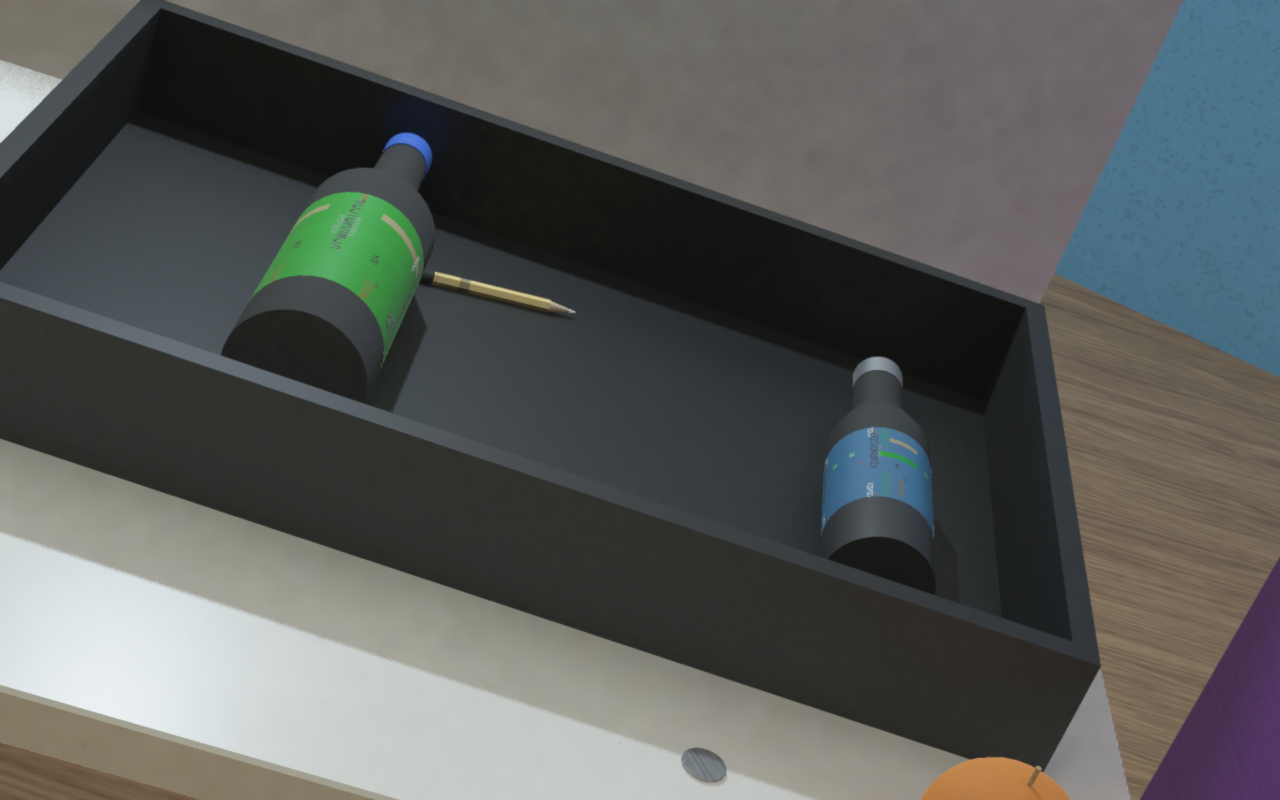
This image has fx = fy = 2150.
Estimate how far from the lens the bottle near [879, 484] is. No need to be exact. Reply in plain English.
It's roughly 1137 mm from the lens.
Does the camera see the coin near [703, 765] at a greater distance than the pencil near [492, 292]? Yes or no?
No.
Measure the point at [114, 303] to the pencil near [492, 292], straight line. No need to be exact. Reply in plain English.
Best guess: 239 mm.
